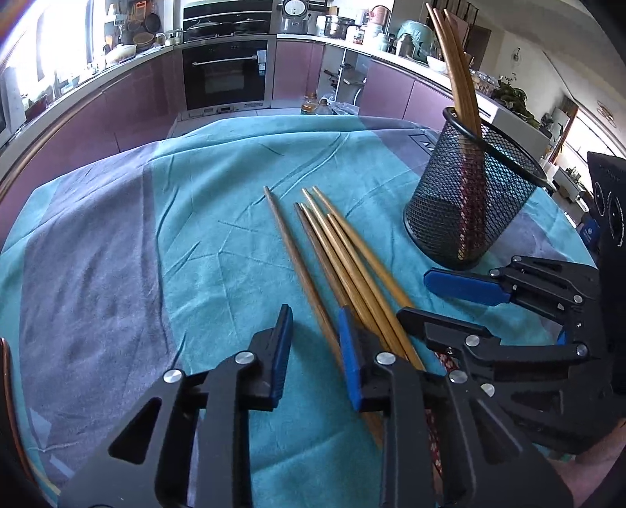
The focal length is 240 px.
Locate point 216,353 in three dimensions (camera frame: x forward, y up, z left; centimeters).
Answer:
(10.7, -5.0, 4.9)

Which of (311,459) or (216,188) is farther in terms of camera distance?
(216,188)

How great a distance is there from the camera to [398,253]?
16.3cm

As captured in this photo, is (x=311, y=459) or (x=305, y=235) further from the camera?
(x=305, y=235)

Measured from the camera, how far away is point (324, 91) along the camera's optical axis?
1642mm

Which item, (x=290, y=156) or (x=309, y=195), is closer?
(x=309, y=195)

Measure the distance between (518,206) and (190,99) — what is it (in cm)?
237.3

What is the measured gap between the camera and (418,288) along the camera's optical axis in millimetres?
148

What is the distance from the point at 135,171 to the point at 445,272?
25.9cm

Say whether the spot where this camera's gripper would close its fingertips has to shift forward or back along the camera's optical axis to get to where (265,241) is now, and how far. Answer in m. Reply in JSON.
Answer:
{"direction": "forward", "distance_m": 0.023}

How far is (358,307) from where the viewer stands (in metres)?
0.130

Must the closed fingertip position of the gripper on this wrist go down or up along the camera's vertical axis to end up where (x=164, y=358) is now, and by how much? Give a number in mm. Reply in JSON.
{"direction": "down", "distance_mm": 20}

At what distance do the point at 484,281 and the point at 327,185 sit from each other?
0.141 meters

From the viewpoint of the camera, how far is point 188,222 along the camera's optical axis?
15.2cm

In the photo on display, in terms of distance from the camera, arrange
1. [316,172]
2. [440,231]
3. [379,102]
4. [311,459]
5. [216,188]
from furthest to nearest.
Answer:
[379,102] → [316,172] → [216,188] → [440,231] → [311,459]

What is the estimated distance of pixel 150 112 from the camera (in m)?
1.024

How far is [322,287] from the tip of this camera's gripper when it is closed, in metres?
0.019

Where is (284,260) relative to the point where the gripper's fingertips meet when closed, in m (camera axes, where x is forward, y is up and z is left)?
(0.017, 0.031, 0.018)

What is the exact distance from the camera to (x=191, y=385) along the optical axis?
2.53 inches

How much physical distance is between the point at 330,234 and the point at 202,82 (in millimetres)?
2252

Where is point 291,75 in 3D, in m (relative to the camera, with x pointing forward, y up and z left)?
(1.762, 1.630, 0.214)

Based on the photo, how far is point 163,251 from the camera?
0.136m

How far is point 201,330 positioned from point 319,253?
0.084 m

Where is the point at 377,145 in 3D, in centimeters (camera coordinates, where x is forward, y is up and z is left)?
(25.3, 12.5, -7.2)

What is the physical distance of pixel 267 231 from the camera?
15.9cm

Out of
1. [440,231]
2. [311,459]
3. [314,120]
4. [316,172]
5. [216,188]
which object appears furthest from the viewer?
[314,120]

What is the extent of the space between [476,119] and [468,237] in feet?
0.292
